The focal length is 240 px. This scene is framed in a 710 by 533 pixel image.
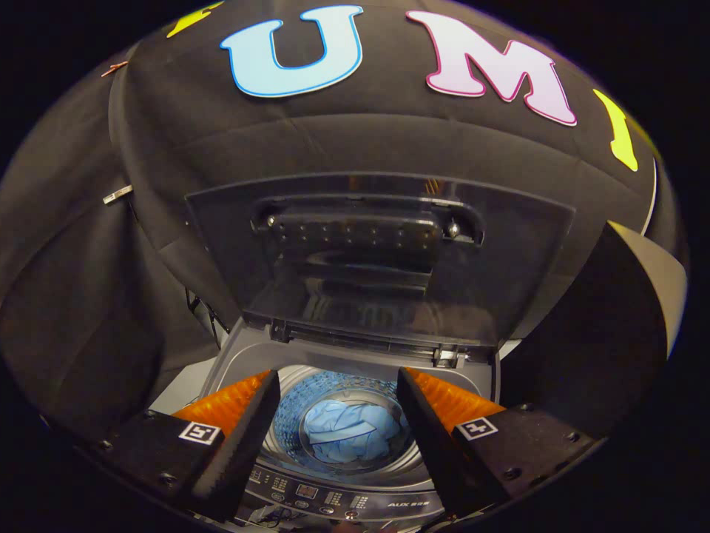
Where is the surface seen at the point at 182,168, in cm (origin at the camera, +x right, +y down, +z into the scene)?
(-44.5, -30.5, 46.7)

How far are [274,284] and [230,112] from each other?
454 mm

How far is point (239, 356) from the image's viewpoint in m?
0.28

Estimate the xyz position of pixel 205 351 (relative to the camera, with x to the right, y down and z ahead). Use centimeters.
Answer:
(-80.0, 51.7, 104.7)

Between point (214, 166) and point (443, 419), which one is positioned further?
point (214, 166)

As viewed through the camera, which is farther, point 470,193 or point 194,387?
point 194,387

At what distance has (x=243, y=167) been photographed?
0.46 metres

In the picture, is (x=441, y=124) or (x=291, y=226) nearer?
(x=291, y=226)

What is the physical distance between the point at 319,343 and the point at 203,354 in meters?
1.18

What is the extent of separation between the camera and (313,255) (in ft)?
0.67

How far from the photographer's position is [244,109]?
1.177 feet

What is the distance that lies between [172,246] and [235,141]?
1.575 ft

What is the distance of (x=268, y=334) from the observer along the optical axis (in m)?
0.30

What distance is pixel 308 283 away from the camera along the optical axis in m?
0.24

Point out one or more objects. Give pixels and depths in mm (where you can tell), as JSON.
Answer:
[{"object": "crumpled blue garment", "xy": [347, 433]}, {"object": "drum", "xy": [292, 430]}, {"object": "top-loading washing machine", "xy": [230, 355], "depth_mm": 281}, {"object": "lid", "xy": [378, 252], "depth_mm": 190}, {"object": "control panel", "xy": [333, 500]}]

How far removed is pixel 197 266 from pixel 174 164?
1.364ft

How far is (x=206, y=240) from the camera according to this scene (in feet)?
0.70

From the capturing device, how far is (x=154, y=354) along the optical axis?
769 mm
